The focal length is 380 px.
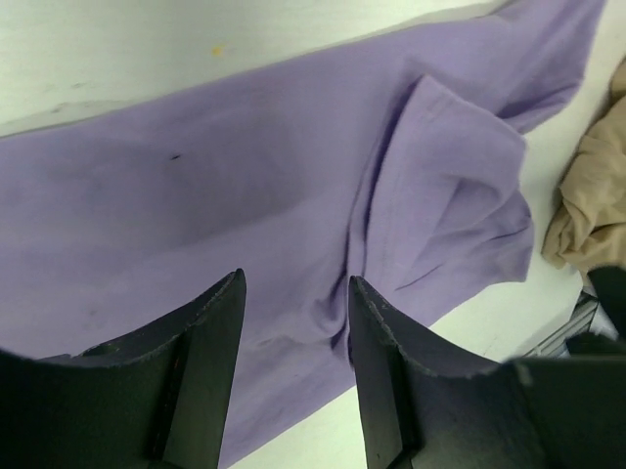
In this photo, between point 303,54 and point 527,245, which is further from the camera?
point 527,245

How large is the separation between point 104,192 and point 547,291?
19.78 inches

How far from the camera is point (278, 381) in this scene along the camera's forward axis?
25.0 centimetres

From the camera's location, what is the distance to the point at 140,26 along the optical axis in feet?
0.441

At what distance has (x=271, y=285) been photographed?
213 millimetres

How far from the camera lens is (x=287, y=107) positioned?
17.7cm

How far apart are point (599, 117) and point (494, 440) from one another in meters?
0.434

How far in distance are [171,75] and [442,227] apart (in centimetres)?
19.7

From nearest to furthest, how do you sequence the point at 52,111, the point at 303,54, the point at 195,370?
the point at 195,370, the point at 52,111, the point at 303,54

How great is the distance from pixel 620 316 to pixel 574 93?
0.148 metres

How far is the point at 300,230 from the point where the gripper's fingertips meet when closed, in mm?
64

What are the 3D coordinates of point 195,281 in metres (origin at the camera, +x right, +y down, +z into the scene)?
(-0.057, 0.022, 0.186)

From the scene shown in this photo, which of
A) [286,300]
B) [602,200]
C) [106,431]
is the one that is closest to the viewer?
[106,431]

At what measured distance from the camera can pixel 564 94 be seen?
0.802 ft

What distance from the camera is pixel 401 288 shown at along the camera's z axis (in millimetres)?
285

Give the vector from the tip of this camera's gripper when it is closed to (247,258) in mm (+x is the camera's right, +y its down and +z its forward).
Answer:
(-27, -7, 49)

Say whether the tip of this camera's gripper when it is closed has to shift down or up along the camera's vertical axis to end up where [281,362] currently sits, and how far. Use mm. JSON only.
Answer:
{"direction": "down", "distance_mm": 62}

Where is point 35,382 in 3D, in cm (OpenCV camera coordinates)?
(-3.1, 1.6, 4.3)

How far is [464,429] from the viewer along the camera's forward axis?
0.152 feet

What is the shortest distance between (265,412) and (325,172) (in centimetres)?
16.5

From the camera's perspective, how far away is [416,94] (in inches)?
7.82

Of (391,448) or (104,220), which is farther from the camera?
(104,220)

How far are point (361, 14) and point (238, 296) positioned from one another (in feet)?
0.472

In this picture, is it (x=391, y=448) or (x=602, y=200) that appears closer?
(x=391, y=448)

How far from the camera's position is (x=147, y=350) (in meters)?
0.075

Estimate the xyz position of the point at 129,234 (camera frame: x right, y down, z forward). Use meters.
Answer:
(-0.076, -0.001, 0.160)

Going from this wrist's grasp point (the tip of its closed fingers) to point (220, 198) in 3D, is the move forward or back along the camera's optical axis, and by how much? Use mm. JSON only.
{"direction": "forward", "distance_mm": 27}
